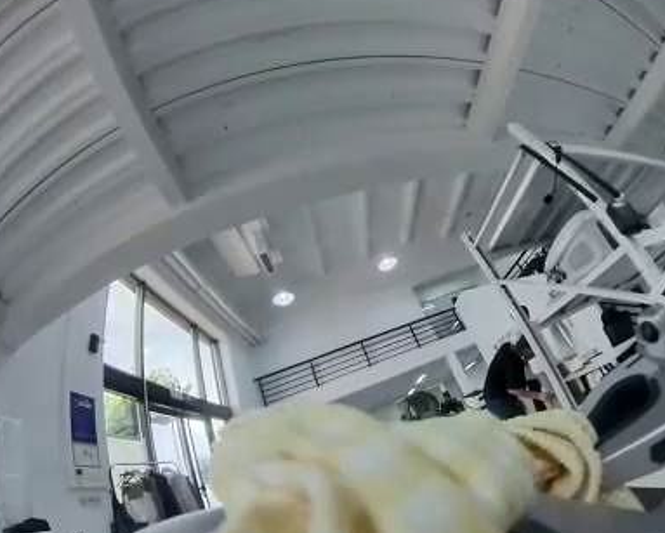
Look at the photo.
Relative to the camera, the spot at pixel (x=370, y=285) sits at a depth of 7.9 m.
Judging by eye, the spot at pixel (x=348, y=207) is 6.2 m from the camera.
From the viewpoint of this photo, the spot at pixel (x=377, y=401) is 6.9 m away.
Out of the spot at pixel (x=419, y=197) and the spot at pixel (x=493, y=99), closest to the camera is the spot at pixel (x=493, y=99).
Of the spot at pixel (x=573, y=143) and the spot at pixel (x=195, y=507), the one with the larger depth is the spot at pixel (x=195, y=507).
